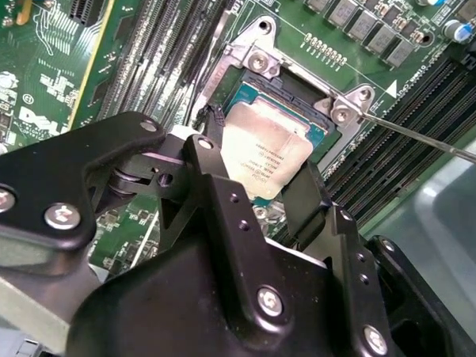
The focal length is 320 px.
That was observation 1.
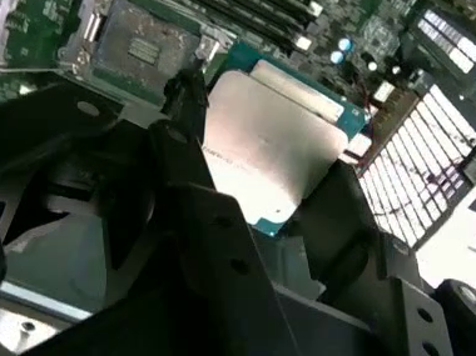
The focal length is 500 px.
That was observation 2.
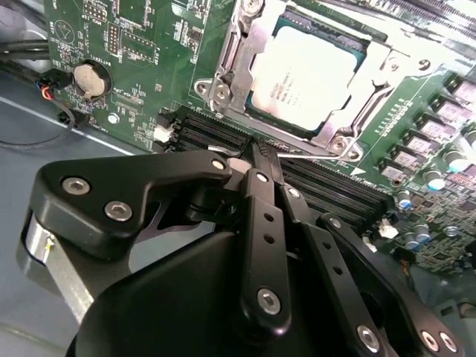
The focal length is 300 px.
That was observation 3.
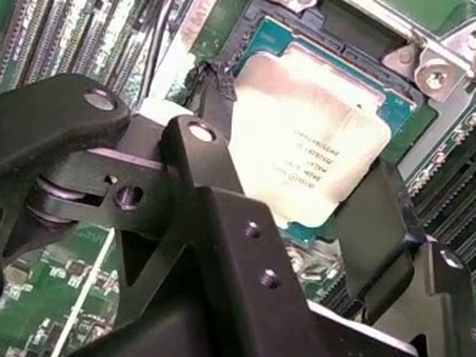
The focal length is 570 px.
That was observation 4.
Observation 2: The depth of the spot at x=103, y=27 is 0.32 m.
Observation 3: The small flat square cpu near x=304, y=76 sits 0.14 m from the camera.
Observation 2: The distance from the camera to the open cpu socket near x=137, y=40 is 0.32 m.
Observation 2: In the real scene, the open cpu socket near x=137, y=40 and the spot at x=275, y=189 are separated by 0.20 m, point to point.
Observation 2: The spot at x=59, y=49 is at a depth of 0.33 m.
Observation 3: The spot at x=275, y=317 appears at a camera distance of 0.06 m.
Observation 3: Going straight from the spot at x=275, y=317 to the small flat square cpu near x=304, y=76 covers 0.11 m.
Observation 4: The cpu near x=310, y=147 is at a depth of 0.15 m.
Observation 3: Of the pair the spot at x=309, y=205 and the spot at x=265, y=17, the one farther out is the spot at x=309, y=205.
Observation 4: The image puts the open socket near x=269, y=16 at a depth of 0.14 m.
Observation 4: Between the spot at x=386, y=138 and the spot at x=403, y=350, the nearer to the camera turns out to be the spot at x=403, y=350.
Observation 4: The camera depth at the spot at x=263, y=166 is 0.15 m.
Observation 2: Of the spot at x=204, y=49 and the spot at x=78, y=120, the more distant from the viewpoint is the spot at x=204, y=49.
